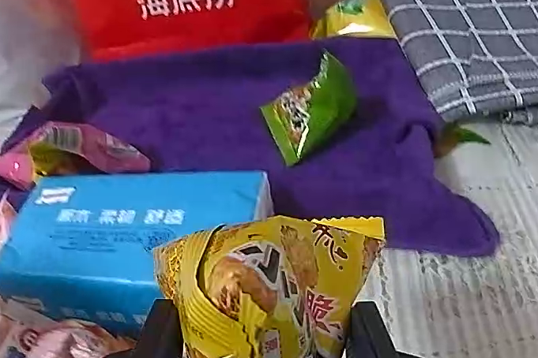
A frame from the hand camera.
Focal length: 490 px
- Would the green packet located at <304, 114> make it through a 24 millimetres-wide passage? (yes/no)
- No
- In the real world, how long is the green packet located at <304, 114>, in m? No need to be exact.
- 0.08 metres
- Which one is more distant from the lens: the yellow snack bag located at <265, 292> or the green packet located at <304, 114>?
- The green packet
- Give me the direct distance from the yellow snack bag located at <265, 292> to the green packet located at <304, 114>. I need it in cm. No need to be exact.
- 28 centimetres
